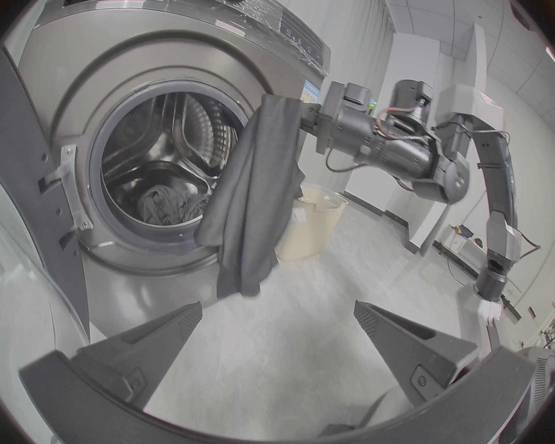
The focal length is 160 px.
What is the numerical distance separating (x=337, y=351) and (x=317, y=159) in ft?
4.807

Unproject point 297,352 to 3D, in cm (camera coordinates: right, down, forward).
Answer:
(6.8, 43.7, 45.0)

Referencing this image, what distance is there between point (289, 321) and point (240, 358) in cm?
22.7

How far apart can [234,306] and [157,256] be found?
1.209 feet

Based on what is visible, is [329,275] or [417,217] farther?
[417,217]

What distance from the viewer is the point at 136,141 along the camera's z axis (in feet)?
1.087

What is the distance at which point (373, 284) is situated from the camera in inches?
33.22

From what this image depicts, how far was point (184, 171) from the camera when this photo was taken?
1.588ft

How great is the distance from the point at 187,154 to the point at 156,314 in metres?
0.496

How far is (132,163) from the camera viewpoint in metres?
0.355

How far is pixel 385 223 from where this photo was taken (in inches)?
76.51

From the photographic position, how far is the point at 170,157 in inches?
16.75

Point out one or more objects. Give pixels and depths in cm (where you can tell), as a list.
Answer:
- dark clothes [162,206]: 35.8 cm
- dark cloth [255,196]
- laundry basket [311,224]: 76.4 cm

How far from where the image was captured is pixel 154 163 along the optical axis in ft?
1.304

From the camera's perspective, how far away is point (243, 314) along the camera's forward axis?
0.526m

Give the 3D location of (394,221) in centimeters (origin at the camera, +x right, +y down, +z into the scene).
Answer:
(179.5, -1.1, 216.7)

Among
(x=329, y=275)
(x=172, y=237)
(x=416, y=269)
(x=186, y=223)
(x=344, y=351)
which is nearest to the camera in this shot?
(x=172, y=237)
